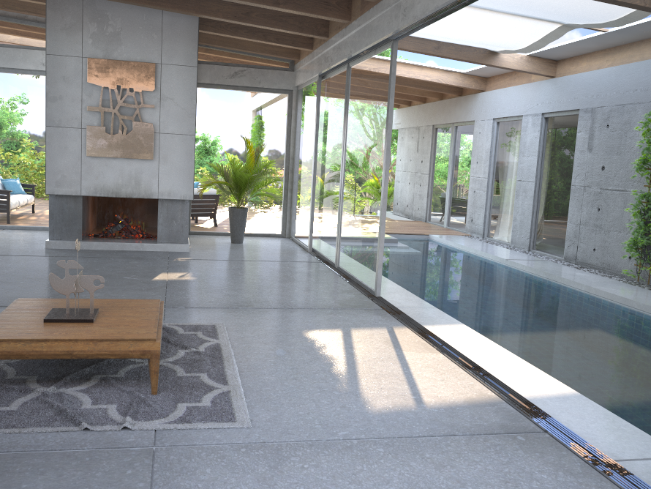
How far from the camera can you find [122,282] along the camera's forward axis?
23.2 feet

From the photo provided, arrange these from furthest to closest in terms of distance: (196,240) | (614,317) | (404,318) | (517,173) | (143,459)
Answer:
(517,173) → (196,240) → (614,317) → (404,318) → (143,459)

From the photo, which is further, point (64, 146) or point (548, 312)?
point (64, 146)

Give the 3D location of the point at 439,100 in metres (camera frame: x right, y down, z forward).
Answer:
(2.86, -3.60, 16.30)

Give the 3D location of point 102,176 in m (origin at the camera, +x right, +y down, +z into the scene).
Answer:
(-3.18, -0.97, 9.16)

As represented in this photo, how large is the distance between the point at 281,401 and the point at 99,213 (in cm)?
831

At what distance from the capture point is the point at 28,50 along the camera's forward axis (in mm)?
10606

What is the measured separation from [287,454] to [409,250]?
8.67 meters

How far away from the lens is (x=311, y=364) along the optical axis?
4.63 m

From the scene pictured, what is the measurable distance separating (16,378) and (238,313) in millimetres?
2322

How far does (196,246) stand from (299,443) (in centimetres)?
721

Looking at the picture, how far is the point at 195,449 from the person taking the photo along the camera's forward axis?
10.5ft

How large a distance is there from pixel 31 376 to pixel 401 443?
2336 millimetres

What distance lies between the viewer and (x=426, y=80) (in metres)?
13.6

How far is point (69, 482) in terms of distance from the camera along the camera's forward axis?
9.20 feet

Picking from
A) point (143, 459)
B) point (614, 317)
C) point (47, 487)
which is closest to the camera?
point (47, 487)

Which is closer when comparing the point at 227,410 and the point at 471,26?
the point at 227,410

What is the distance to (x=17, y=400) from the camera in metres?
3.63

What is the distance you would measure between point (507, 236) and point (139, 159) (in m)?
7.25

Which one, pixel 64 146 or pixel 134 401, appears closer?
pixel 134 401

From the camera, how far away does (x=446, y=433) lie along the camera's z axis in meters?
3.58

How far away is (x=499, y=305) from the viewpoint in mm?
7361

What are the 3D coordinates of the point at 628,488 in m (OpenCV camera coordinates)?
(1.41, 1.14, 3.06)
